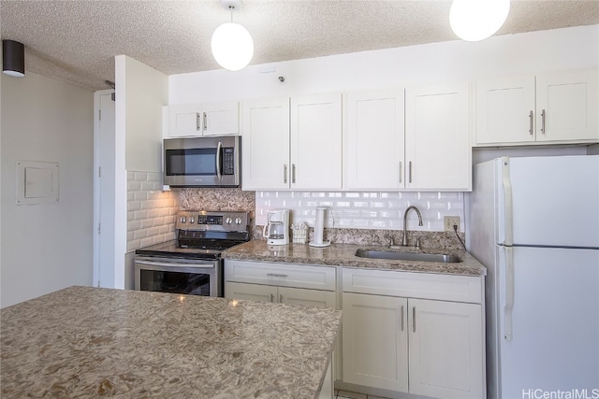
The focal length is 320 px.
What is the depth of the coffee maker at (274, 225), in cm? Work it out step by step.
Opposite edges: (276, 209), (276, 245)
True size ≈ 28.9 cm
Size in the image = 245 − 209 = 36 px
Distance = focal length × true size / size in the image = 320 × 28.9 / 36 = 256.9 cm
